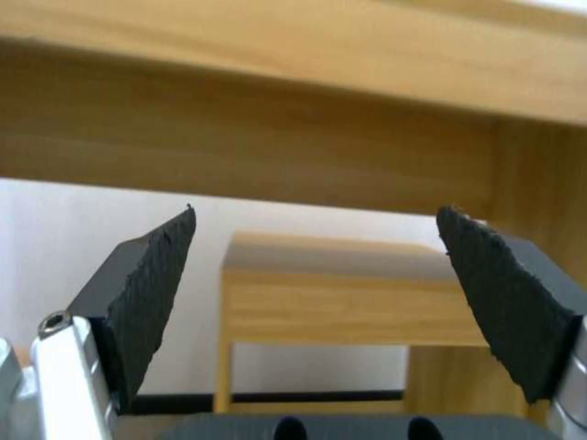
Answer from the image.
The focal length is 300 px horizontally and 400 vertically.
From the lens, the spot at (477, 63) is about 33.1cm away.
The distance between the camera and the spot at (186, 324) comes out to 96.4cm.
The camera is separated from the spot at (291, 283) by 48.3cm.
From the camera's viewpoint, the closer of the spot at (515, 230) and the spot at (36, 302) is the spot at (515, 230).
In the comparison between the spot at (486, 365) and the spot at (415, 74), the closer to the camera is the spot at (415, 74).
A string stretched from the spot at (186, 324) to the spot at (515, 230) would measure 93.3cm.
The segment joining the spot at (36, 302) and the spot at (486, 365) has a length of 120.3cm.
